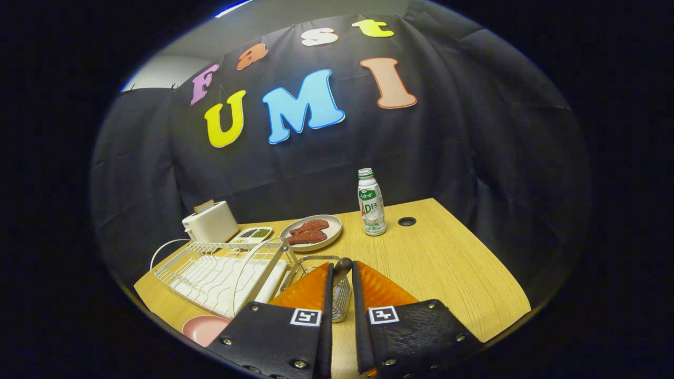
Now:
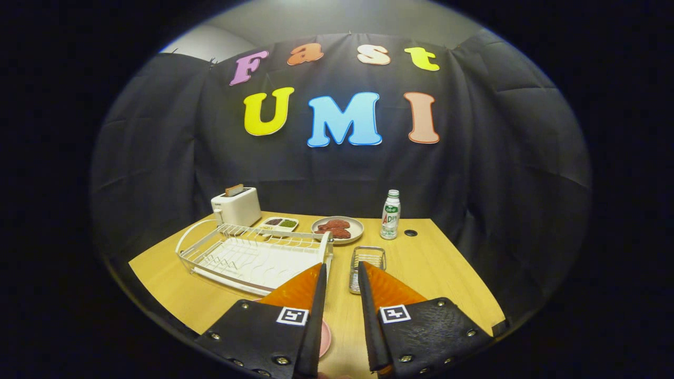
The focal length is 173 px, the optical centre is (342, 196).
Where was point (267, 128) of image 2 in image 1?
[228, 136]
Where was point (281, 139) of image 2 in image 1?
[244, 144]
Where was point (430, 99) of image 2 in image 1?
[392, 61]
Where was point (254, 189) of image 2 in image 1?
[223, 202]
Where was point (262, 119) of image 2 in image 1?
[222, 129]
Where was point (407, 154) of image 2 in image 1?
[381, 125]
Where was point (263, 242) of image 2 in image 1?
[231, 257]
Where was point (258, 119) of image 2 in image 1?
[219, 130]
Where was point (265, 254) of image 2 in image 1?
[229, 270]
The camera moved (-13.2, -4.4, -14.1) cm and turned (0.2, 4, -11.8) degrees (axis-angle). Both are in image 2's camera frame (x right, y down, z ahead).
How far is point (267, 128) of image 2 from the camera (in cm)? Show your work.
Same point in image 1: (228, 136)
Lens distortion: too large to triangulate
Depth ≈ 76.5 cm
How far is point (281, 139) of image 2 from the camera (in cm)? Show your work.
Same point in image 1: (244, 144)
Lens distortion: too large to triangulate
Depth ≈ 77.8 cm
